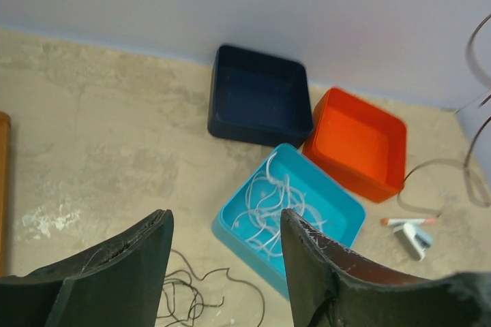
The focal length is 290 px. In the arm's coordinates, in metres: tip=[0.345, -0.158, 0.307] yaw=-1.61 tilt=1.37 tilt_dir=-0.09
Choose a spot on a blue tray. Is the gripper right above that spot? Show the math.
Blue tray: at (339, 209)
Where the gripper would land: (174, 292)
Error right in the picture ≈ 0.271 m
Error up in the picture ≈ 0.145 m
Picture right, in the arm's axes = (cos(yaw), sin(yaw)) = (cos(-1.61), sin(-1.61)) = (-0.039, -0.999)
Picture up, in the arm's axes = (-sin(yaw), cos(yaw)) = (0.999, -0.039)
Move = error right × picture right + error up × picture up = 0.271 × (-0.039, -0.999) + 0.145 × (0.999, -0.039) = (0.134, -0.276) m
Goal = tip + move = (0.345, -0.158) + (0.134, -0.276) = (0.479, -0.434) m
Length of the move = √(0.134² + (-0.276)²) = 0.307 m
Lined up (within 0.02 m)? 0.307 ≥ 0.02, so no
